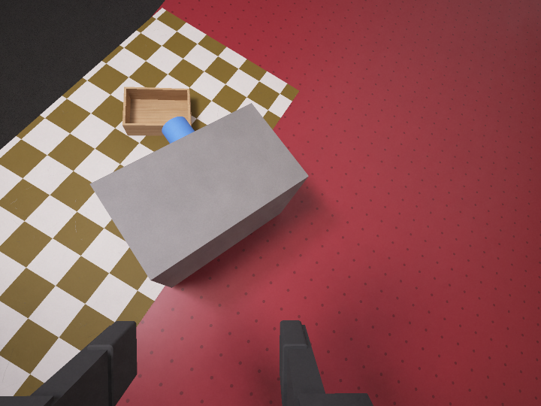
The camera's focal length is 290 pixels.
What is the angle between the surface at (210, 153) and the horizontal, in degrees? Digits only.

0

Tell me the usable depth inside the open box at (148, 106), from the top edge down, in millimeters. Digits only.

17

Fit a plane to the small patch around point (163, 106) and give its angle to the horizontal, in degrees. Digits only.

0

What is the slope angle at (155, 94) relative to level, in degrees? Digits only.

90

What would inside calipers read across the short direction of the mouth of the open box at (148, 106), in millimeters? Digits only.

43

